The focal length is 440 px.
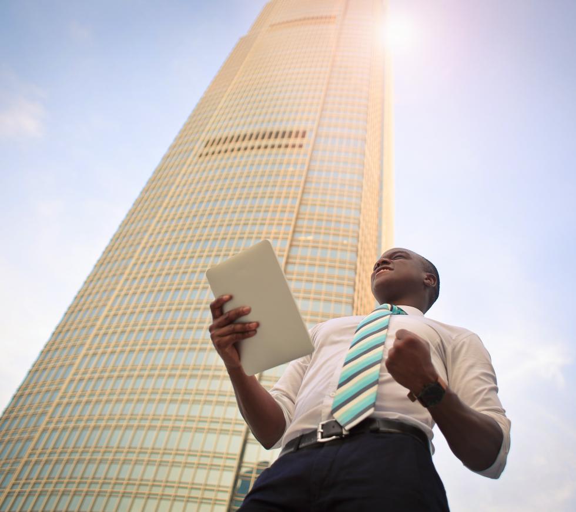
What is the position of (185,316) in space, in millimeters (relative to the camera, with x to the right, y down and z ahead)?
(-10260, 6085, 44406)

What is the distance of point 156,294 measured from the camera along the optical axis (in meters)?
47.4

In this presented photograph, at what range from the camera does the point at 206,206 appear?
53312mm

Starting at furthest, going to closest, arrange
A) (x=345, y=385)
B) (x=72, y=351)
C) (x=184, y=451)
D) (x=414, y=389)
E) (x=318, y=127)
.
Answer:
(x=318, y=127)
(x=72, y=351)
(x=184, y=451)
(x=345, y=385)
(x=414, y=389)

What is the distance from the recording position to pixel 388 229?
238 ft

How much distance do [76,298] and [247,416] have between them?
188 ft

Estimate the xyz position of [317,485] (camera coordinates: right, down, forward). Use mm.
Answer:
(108, 834, 1613)

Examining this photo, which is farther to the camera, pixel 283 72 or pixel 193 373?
pixel 283 72

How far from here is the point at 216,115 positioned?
65438 millimetres

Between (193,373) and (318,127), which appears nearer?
(193,373)

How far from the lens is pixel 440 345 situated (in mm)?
2285

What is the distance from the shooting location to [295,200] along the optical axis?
2019 inches

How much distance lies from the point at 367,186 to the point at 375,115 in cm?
1710

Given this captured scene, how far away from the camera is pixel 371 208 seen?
186 ft

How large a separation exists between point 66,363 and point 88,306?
713cm

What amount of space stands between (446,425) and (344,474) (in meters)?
0.43

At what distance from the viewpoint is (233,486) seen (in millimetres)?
34344

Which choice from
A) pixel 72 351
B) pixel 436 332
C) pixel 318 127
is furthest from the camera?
pixel 318 127

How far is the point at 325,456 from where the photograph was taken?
5.52 ft

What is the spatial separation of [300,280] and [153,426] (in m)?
19.1

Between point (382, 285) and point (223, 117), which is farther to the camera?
point (223, 117)

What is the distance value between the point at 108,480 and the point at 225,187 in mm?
33064

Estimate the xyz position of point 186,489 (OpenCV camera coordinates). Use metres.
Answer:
(-7.84, 18.06, 34.31)
